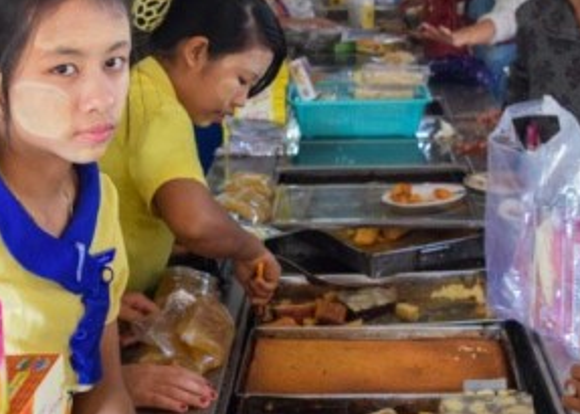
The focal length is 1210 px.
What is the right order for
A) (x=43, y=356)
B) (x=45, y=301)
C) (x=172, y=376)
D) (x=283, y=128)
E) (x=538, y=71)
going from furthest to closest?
(x=283, y=128)
(x=538, y=71)
(x=172, y=376)
(x=45, y=301)
(x=43, y=356)

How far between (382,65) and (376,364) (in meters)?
3.00

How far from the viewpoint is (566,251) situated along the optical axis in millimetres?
2376

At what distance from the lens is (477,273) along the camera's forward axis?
3.21 metres

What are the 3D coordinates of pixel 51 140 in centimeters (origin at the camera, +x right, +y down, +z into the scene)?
(-34, -10, 174)

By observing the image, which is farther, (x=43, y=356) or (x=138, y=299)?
(x=138, y=299)

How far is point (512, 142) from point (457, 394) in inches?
24.3

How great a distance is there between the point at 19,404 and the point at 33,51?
0.74m

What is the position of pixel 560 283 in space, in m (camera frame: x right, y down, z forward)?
(0.54, 0.15, 2.41)

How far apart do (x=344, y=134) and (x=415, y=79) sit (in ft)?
1.33

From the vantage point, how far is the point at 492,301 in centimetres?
269

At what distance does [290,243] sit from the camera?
3417 mm

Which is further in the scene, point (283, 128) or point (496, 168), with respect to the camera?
point (283, 128)

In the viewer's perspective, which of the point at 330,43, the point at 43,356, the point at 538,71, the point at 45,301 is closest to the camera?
the point at 43,356

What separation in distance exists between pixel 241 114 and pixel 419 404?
2417 millimetres

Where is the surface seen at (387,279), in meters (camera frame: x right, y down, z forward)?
(0.26, 0.19, 3.20)

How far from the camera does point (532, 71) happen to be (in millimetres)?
3844

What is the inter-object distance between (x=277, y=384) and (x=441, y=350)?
0.40 m

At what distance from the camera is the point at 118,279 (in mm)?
2035

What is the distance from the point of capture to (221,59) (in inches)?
109

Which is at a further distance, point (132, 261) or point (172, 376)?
point (132, 261)

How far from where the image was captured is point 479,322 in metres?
2.78

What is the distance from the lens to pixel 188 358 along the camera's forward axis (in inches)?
95.8
